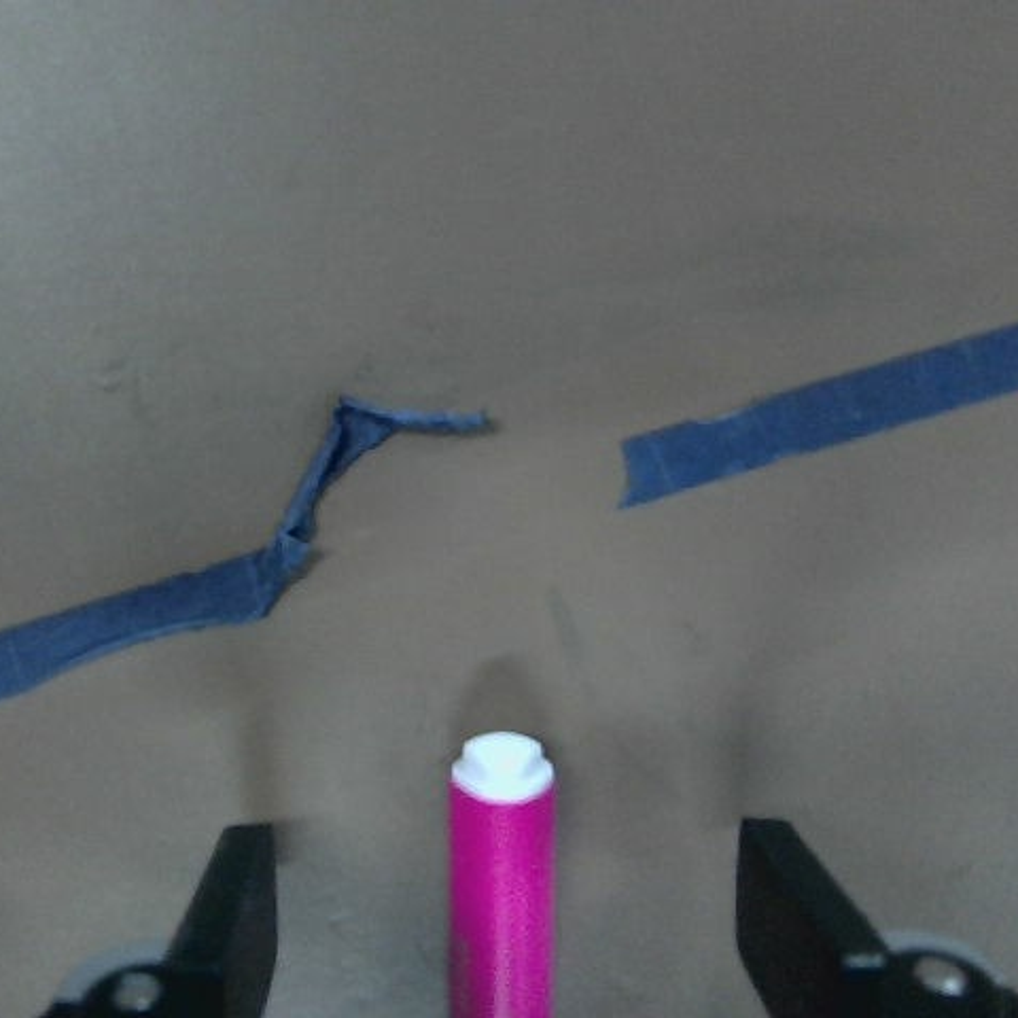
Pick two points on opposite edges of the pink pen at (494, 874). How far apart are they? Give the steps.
True size ≈ 1.6 cm
Edge pixels: (450, 874), (554, 874)
Size in the image = 554 − 450 = 104 px
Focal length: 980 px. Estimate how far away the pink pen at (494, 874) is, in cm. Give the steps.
Distance = focal length × true size ÷ size in the image = 980 × 1.6 ÷ 104 = 15.1 cm
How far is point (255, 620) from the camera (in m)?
0.148
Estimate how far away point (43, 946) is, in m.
0.153
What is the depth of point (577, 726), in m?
0.153
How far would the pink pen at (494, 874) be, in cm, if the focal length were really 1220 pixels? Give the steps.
Distance = focal length × true size ÷ size in the image = 1220 × 1.6 ÷ 104 = 18.8 cm
